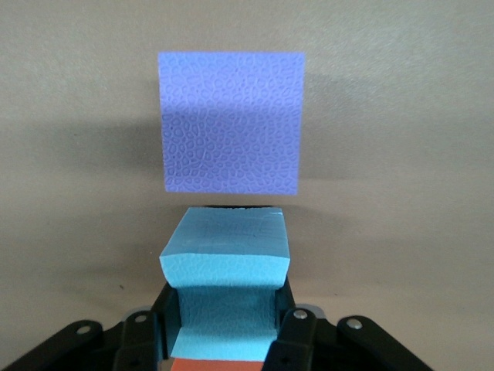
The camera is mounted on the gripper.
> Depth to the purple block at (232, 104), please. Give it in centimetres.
11.8
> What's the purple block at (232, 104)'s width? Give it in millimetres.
56
